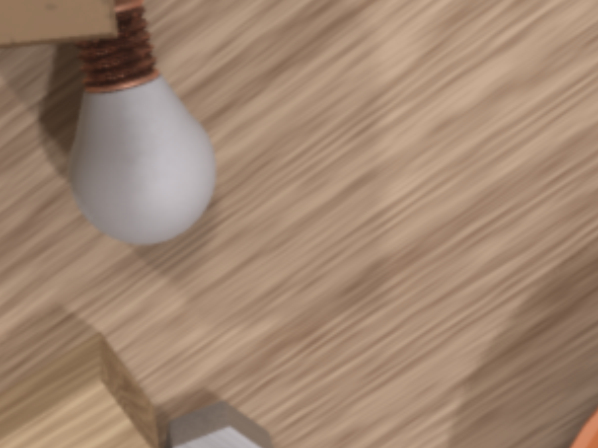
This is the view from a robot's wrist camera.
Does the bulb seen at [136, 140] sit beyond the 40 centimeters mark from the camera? no
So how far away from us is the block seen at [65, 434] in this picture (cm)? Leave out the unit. 23.3
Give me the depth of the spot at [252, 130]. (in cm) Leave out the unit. 24.6
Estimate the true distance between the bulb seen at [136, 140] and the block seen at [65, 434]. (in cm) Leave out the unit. 7.0
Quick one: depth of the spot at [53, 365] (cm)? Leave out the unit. 25.2
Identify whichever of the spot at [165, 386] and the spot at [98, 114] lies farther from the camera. spot at [165, 386]
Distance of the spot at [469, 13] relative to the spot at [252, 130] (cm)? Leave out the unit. 5.5
